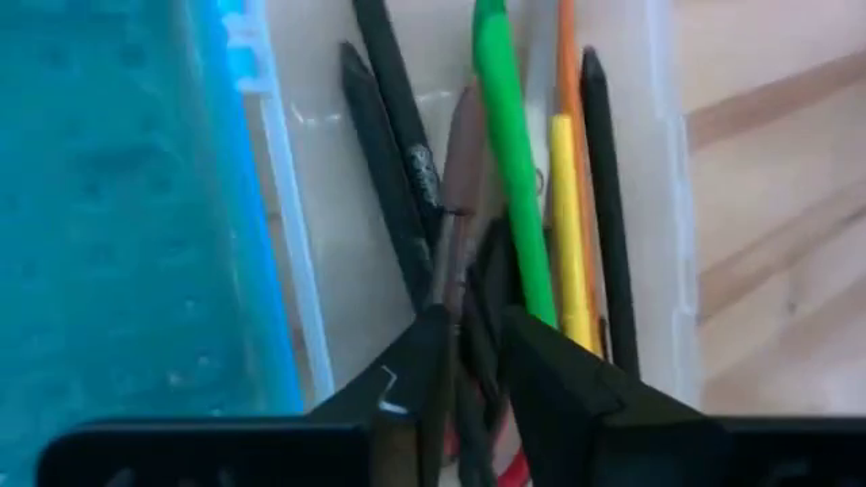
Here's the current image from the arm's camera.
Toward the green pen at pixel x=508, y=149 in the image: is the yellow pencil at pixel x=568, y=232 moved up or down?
Up.

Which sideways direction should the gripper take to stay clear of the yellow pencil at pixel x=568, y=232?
Left.

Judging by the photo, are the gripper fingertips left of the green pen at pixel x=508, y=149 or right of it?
Left.

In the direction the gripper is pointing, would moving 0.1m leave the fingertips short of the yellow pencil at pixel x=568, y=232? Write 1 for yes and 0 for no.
0

